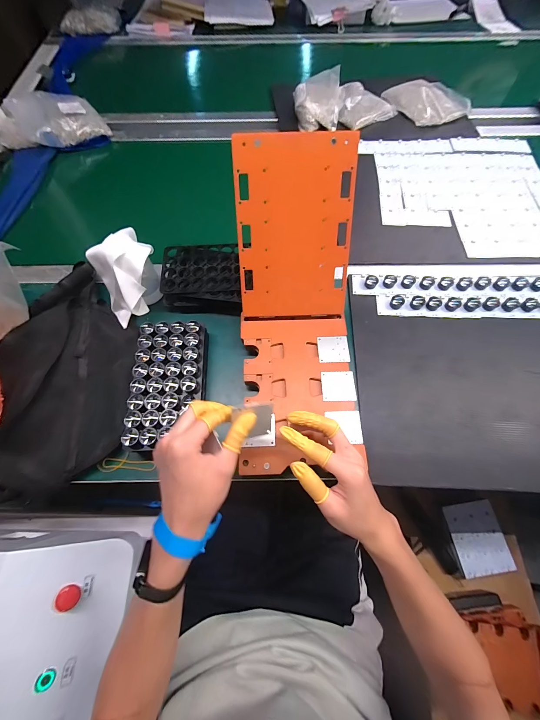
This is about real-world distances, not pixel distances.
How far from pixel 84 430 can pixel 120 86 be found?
1.138m

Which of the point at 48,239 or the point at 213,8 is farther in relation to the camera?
the point at 213,8

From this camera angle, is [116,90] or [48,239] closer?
[48,239]

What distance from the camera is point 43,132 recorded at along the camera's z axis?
624 millimetres

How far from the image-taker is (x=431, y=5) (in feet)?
2.954

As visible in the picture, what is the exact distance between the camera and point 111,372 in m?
0.436

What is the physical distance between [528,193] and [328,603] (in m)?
0.902

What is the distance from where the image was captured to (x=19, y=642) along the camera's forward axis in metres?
0.351

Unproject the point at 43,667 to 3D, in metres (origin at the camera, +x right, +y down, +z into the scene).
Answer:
(-0.299, 0.405, 0.360)

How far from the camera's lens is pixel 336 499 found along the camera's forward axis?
28.8 cm

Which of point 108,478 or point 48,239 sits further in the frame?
point 48,239

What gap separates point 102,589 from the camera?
1.382 feet

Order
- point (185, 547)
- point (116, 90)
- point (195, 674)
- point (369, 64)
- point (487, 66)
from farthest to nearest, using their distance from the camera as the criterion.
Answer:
point (487, 66)
point (369, 64)
point (116, 90)
point (195, 674)
point (185, 547)

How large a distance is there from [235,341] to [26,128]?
0.724 meters

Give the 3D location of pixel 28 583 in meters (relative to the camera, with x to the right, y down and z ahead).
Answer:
(-0.327, 0.303, 0.369)

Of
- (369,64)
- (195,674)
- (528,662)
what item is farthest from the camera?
(369,64)

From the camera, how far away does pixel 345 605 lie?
0.450 m

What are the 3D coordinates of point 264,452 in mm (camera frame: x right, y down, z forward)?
(-7, 125, 368)

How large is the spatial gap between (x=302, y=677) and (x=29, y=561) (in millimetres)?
399

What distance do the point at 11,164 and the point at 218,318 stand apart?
2.255 ft

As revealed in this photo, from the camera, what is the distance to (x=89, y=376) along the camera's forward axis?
1.404 ft

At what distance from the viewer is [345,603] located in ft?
1.481

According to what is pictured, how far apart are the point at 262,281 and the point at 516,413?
1.411 feet
